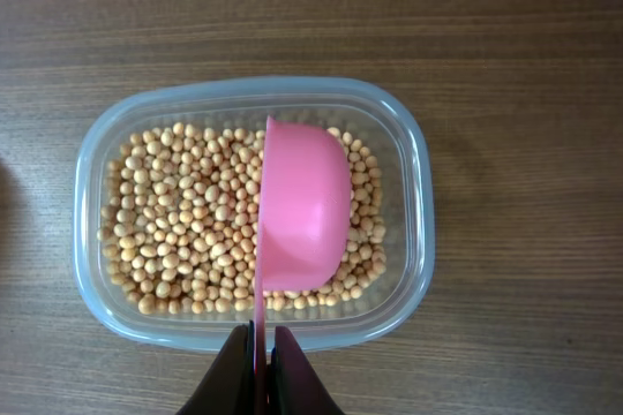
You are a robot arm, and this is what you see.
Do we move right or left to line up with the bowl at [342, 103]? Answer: My answer: right.
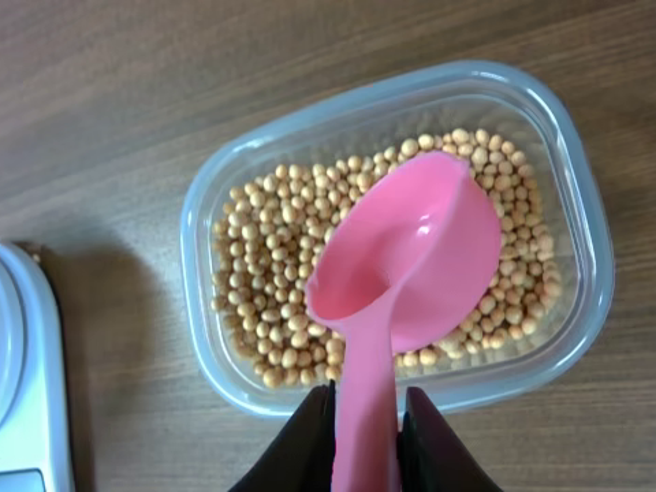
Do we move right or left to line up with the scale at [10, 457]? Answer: My answer: left.
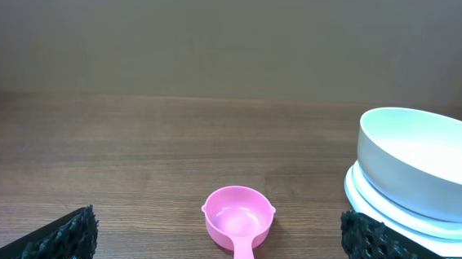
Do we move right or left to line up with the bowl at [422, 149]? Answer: My answer: right.
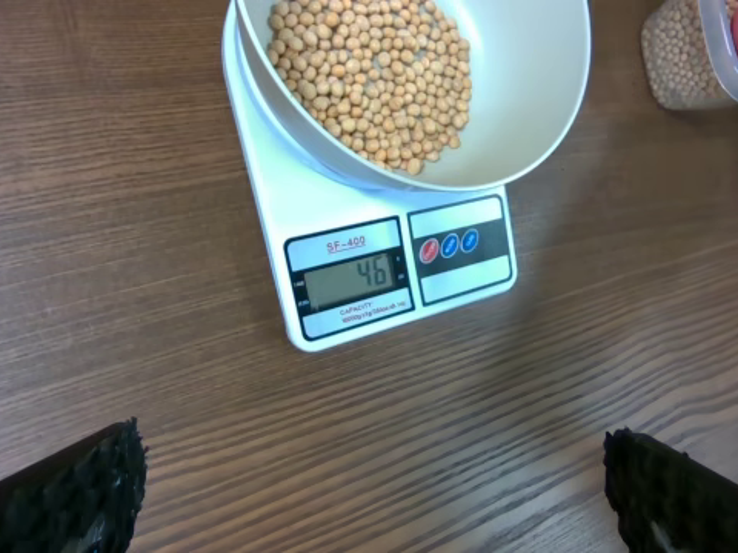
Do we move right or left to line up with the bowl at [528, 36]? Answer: My answer: right.
